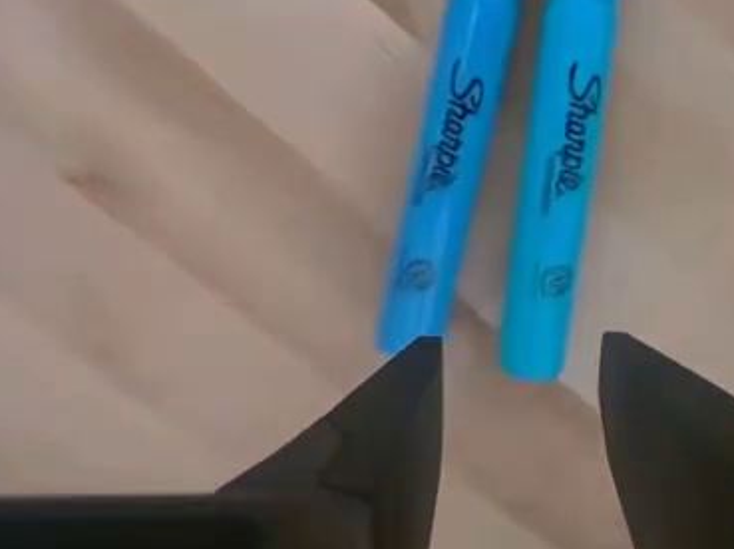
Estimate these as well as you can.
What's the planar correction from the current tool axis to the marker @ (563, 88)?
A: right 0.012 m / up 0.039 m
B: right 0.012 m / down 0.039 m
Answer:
A
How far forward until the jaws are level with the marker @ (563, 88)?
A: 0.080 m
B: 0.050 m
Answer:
B
